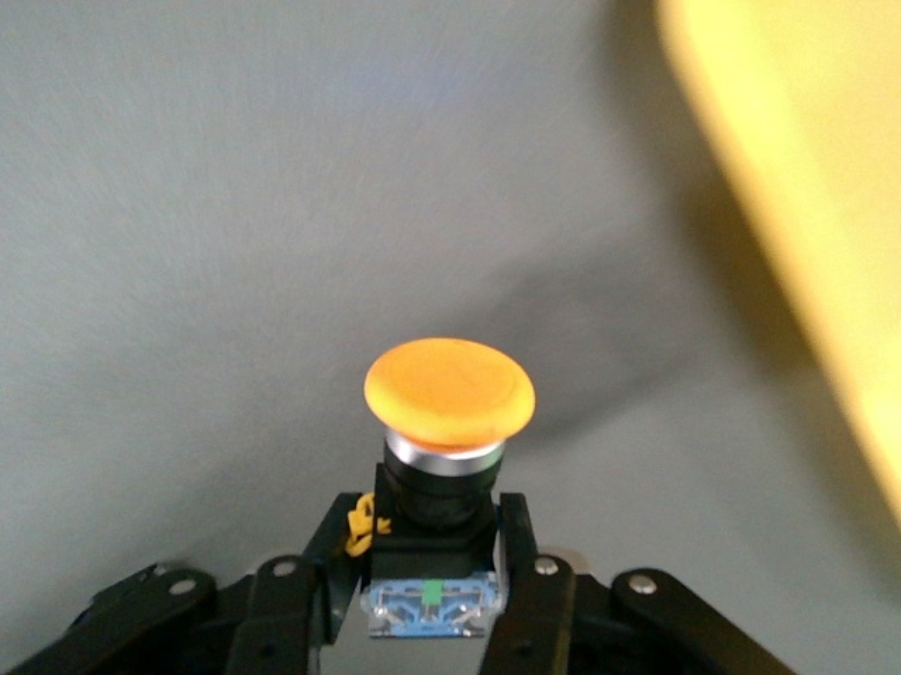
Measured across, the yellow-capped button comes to 3.8 cm.
